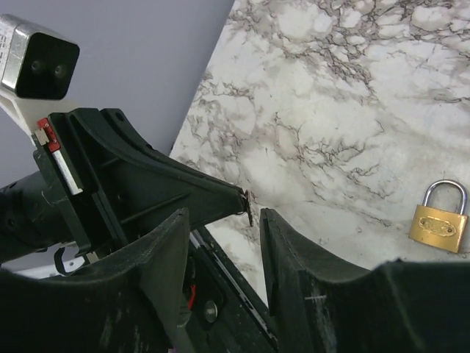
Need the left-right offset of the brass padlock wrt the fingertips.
Right by 17.2cm
